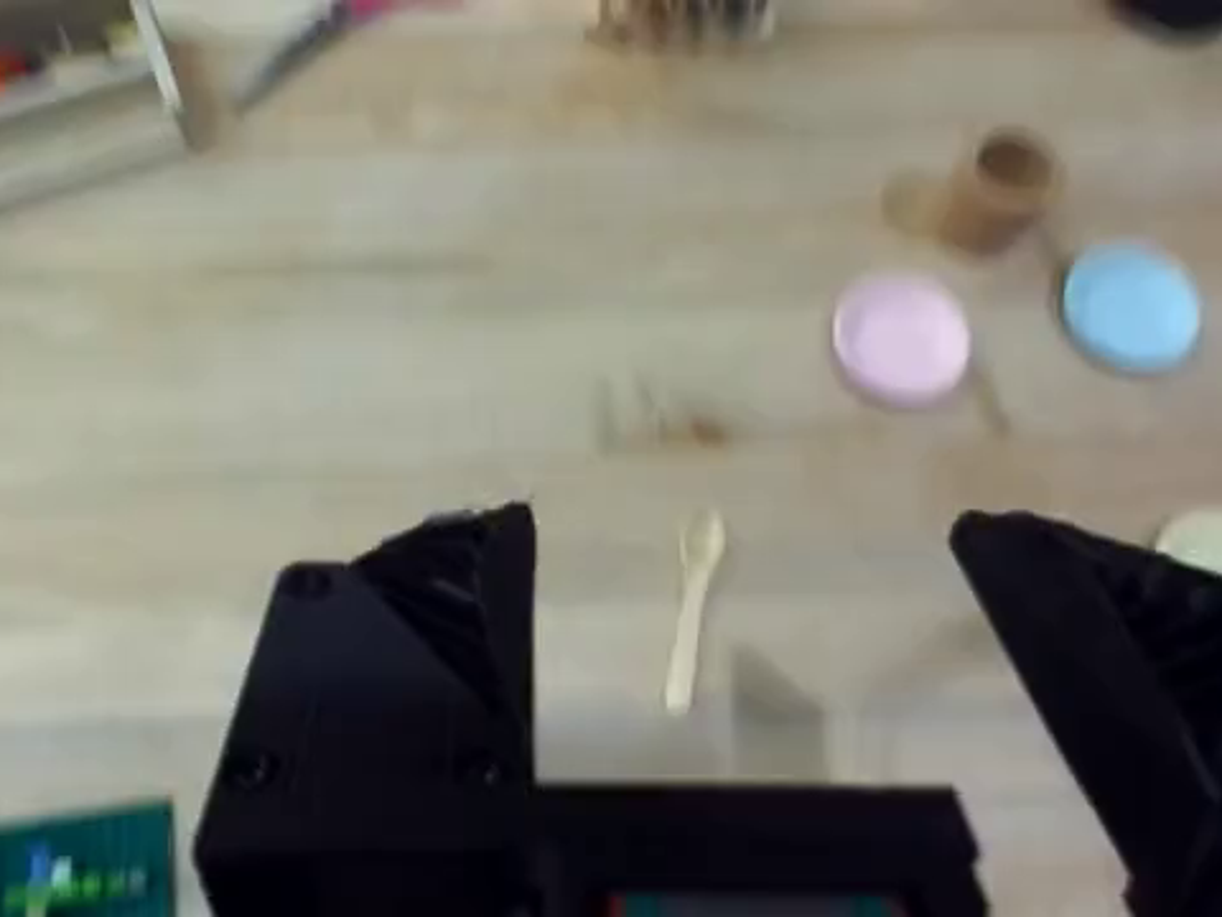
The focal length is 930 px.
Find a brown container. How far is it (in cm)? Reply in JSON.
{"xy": [1004, 187], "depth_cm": 56.1}
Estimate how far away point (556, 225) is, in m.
0.58
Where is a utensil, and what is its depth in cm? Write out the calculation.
Position in the image: (693, 607)
Opposite edges: (686, 710), (706, 513)
Apparent span = sqrt((706 - 686)^2 + (710 - 513)^2) = 198 px
Physical span: about 10.7 cm
Depth = focal length * physical span / apparent span = 930 * 10.7 / 198 = 50.3 cm
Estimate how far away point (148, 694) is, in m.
0.48
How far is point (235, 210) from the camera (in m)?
0.58
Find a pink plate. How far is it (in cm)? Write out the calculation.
Position in the image: (902, 342)
Opposite edges: (831, 341), (971, 341)
Apparent span = 971 - 831 = 140 px
Physical span: about 8.2 cm
Depth = focal length * physical span / apparent span = 930 * 8.2 / 140 = 54.5 cm
